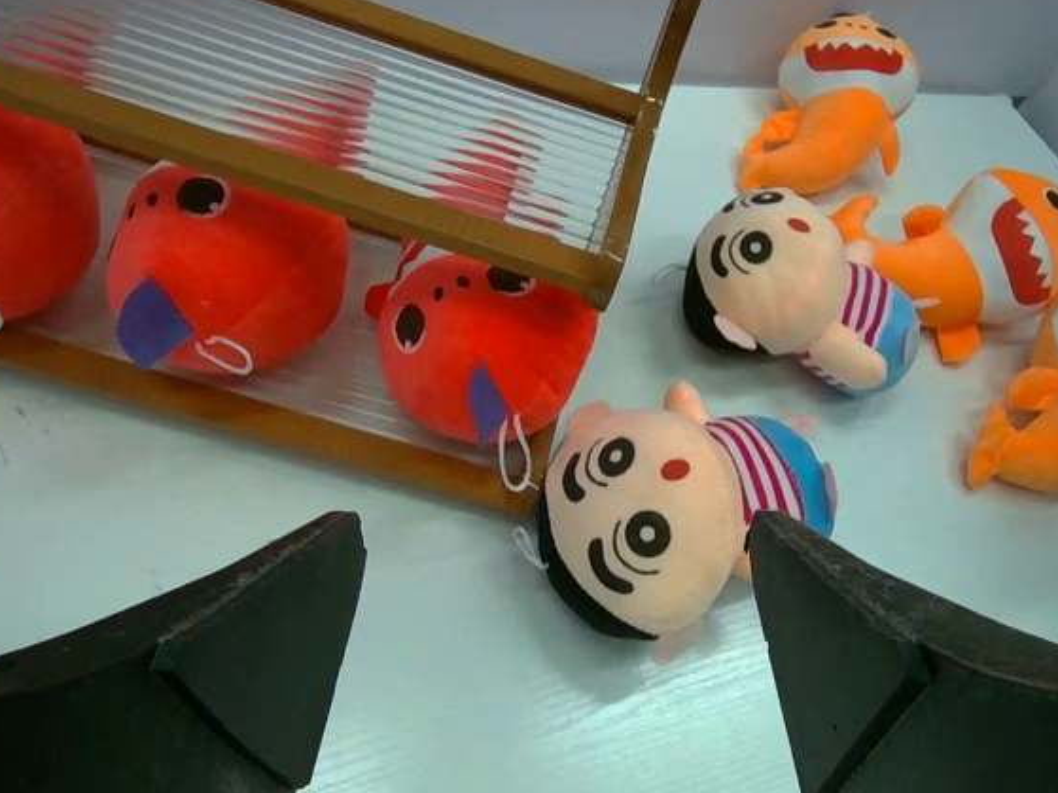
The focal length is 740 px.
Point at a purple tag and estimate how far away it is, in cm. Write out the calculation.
Position in the image: (489, 409)
Endpoints: (479, 366), (495, 434)
Size in pixels = √((495 − 479)² + (434 − 366)²) = 70 px
Physical size ≈ 3.2 cm
Depth = focal length × physical size / size in pixels = 740 × 3.2 / 70 = 33.8 cm
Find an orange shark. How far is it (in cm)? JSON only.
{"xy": [985, 260], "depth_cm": 54.8}
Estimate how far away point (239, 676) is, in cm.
9.7
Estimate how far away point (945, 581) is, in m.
0.468
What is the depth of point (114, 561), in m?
0.353
